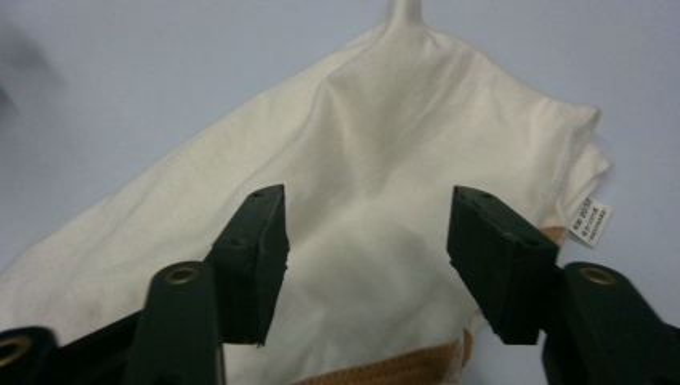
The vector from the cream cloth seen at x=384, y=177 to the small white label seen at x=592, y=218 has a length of 85 mm.
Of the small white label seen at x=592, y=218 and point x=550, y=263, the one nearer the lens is point x=550, y=263.
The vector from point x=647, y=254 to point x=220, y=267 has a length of 155 mm.
